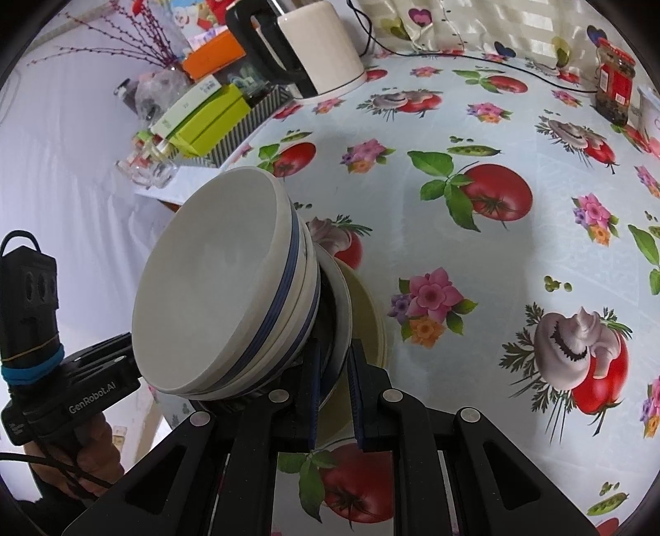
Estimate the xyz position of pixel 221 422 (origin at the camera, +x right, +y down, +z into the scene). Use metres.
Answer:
(-0.033, 0.044, 0.065)

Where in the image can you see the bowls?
(219, 289)

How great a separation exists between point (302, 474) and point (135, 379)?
0.135 m

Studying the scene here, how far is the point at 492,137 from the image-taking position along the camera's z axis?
0.636 ft

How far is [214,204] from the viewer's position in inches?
4.96

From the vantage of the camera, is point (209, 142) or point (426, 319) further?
point (209, 142)

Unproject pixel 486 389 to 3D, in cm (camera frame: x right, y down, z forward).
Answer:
(9.9, 6.8, 12.7)

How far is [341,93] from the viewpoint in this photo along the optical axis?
337 mm

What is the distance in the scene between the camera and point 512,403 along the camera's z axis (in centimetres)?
11.5

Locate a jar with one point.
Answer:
(615, 91)

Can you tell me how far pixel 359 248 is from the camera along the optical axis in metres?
0.207

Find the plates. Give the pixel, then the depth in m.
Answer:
[345,313], 0.118 m

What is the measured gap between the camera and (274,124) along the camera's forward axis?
0.379m

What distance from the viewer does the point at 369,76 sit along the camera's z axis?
347 millimetres

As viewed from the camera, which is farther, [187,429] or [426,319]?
[426,319]

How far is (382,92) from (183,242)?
0.352 meters

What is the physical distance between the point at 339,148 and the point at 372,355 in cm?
24.2

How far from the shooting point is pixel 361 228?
214 millimetres

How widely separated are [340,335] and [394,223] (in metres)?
0.124

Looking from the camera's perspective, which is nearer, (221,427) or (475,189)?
(221,427)
